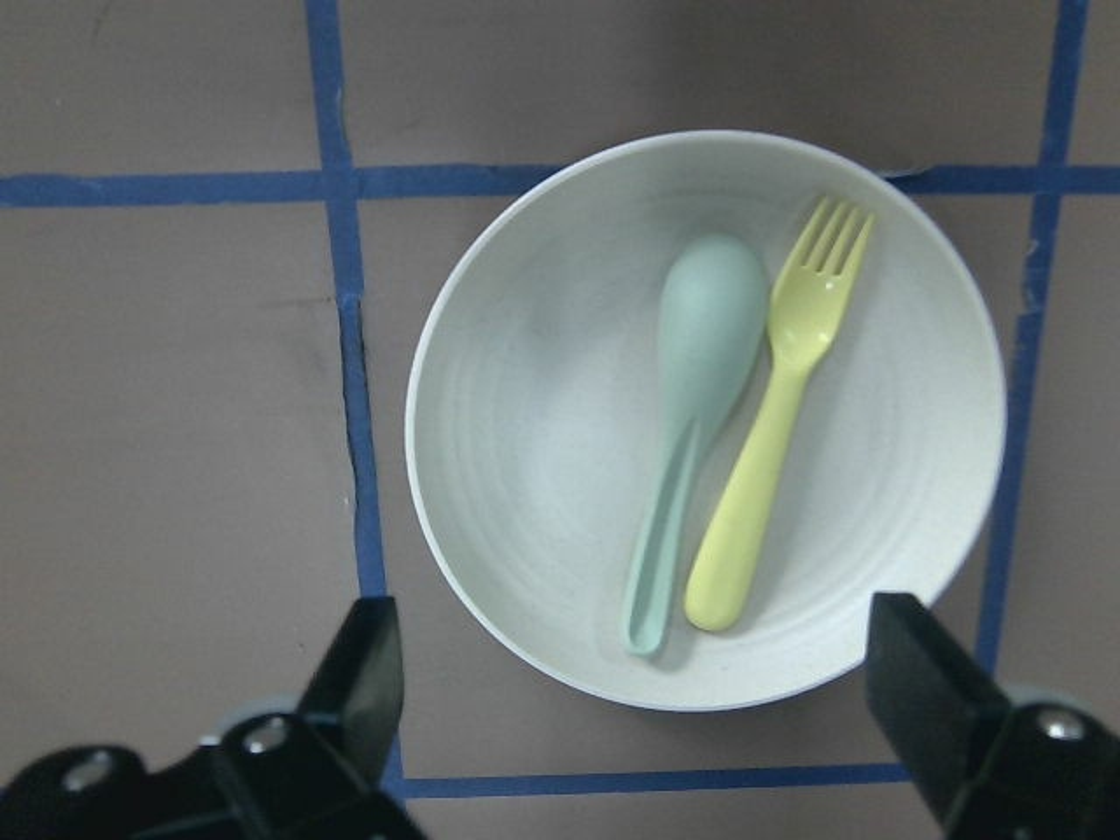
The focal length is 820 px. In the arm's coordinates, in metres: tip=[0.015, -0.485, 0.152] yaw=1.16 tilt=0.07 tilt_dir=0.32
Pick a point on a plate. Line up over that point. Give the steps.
Plate: pixel (527, 440)
Where the gripper would land: (595, 424)
Gap right in the image ≈ -0.025 m
Gap up in the image ≈ -0.004 m
Image right, in the arm's axes = (cos(yaw), sin(yaw)) = (cos(1.16), sin(1.16)) = (0.399, 0.917)
Image up, in the arm's axes = (-sin(yaw), cos(yaw)) = (-0.917, 0.399)
Move = gap right × image right + gap up × image up = -0.025 × (0.399, 0.917) + (-0.004) × (-0.917, 0.399) = (-0.006, -0.025) m
Goal = tip + move = (0.015, -0.485) + (-0.006, -0.025) = (0.009, -0.510) m
Length of the move = √((-0.006)² + (-0.025)²) = 0.026 m
Lined up to begin with (within 0.02 m)? 0.026 ≥ 0.02, so no
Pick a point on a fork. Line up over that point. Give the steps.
Fork: pixel (770, 440)
Where the gripper would land: (595, 424)
Gap right in the image ≈ 0.061 m
Gap up in the image ≈ -0.004 m
Image right, in the arm's axes = (cos(yaw), sin(yaw)) = (cos(1.16), sin(1.16)) = (0.399, 0.917)
Image up, in the arm's axes = (-sin(yaw), cos(yaw)) = (-0.917, 0.399)
Move = gap right × image right + gap up × image up = 0.061 × (0.399, 0.917) + (-0.004) × (-0.917, 0.399) = (0.028, 0.054) m
Goal = tip + move = (0.015, -0.485) + (0.028, 0.054) = (0.043, -0.431) m
Length of the move = √(0.028² + 0.054²) = 0.061 m
Lined up to begin with (within 0.02 m)? 0.061 ≥ 0.02, so no
